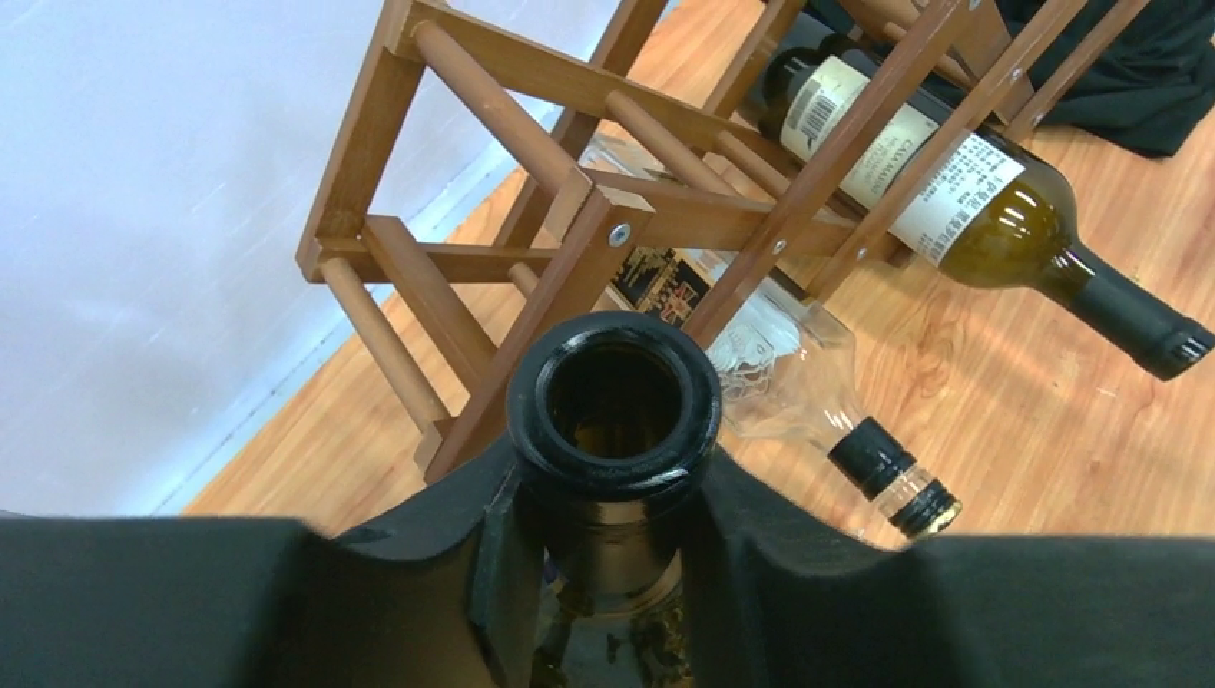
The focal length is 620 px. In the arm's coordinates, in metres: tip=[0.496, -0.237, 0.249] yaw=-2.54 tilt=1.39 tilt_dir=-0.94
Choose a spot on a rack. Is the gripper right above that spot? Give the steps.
Rack: at (605, 211)
Going straight down, the gripper lands at: (615, 427)
Gap right in the picture ~ -0.001 m
Gap up in the picture ~ 0.054 m
Picture right, in the arm's axes = (cos(yaw), sin(yaw)) = (cos(-2.54), sin(-2.54)) = (-0.824, -0.566)
Picture up, in the arm's axes = (-sin(yaw), cos(yaw)) = (0.566, -0.824)
Move = gap right * picture right + gap up * picture up = -0.001 * (-0.824, -0.566) + 0.054 * (0.566, -0.824) = (0.031, -0.044) m
New position = tip + move = (0.496, -0.237) + (0.031, -0.044) = (0.527, -0.281) m
Distance to move = sqrt(0.031**2 + (-0.044)**2) = 0.054 m
Lined up (within 0.02 m)? 0.054 >= 0.02, so no
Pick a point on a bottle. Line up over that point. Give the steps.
Bottle: at (989, 221)
Going straight down, the gripper lands at: (615, 427)
Gap right in the picture ~ 0.172 m
Gap up in the picture ~ 0.159 m
Picture right, in the arm's axes = (cos(yaw), sin(yaw)) = (cos(-2.54), sin(-2.54)) = (-0.824, -0.566)
Picture up, in the arm's axes = (-sin(yaw), cos(yaw)) = (0.566, -0.824)
Move = gap right * picture right + gap up * picture up = 0.172 * (-0.824, -0.566) + 0.159 * (0.566, -0.824) = (-0.052, -0.228) m
New position = tip + move = (0.496, -0.237) + (-0.052, -0.228) = (0.444, -0.465) m
Distance to move = sqrt((-0.052)**2 + (-0.228)**2) = 0.234 m
Lined up to begin with (within 0.02 m)? 0.234 >= 0.02, so no
